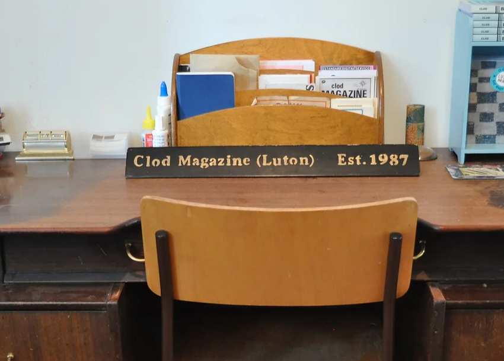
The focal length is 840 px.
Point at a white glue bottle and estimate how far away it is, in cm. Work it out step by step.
Position in the image: (165, 108)
Edge pixels: (161, 82), (169, 144)
Span in the image = sqrt((169 - 161)**2 + (144 - 82)**2) = 63 px
Actual span ~ 12.7 cm
Depth = focal length * actual span / span in the image = 840 * 12.7 / 63 = 169.3 cm
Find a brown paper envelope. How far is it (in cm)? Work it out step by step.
Position in the image: (229, 64)
Edge pixels: (190, 57), (258, 74)
Span in the image = sqrt((258 - 190)**2 + (74 - 57)**2) = 70 px
Actual span ~ 14.3 cm
Depth = focal length * actual span / span in the image = 840 * 14.3 / 70 = 171.6 cm
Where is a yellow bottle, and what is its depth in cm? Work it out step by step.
Position in the image: (147, 129)
Edge pixels: (146, 146), (149, 106)
Span in the image = sqrt((149 - 146)**2 + (146 - 106)**2) = 40 px
Actual span ~ 8.2 cm
Depth = focal length * actual span / span in the image = 840 * 8.2 / 40 = 172.2 cm
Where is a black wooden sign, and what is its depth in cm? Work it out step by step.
Position in the image: (275, 161)
Edge pixels: (128, 161), (417, 161)
Span in the image = 417 - 128 = 289 px
Actual span ~ 55.8 cm
Depth = focal length * actual span / span in the image = 840 * 55.8 / 289 = 162.2 cm
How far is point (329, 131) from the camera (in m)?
1.667
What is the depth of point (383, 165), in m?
1.604
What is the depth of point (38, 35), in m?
1.774
